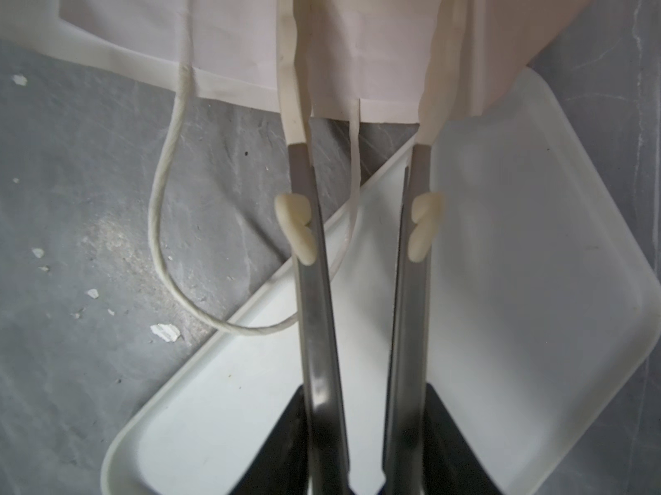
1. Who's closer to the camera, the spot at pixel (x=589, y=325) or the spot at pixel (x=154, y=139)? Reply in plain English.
Closer: the spot at pixel (x=154, y=139)
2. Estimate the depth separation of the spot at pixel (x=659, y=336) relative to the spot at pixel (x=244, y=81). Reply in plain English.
Roughly 6.2 centimetres.
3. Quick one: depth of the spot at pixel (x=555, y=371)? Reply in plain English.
About 17.9 centimetres.
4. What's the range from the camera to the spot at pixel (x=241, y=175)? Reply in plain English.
Around 14.7 centimetres.
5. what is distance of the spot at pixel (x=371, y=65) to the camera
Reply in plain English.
13.2 centimetres or so.
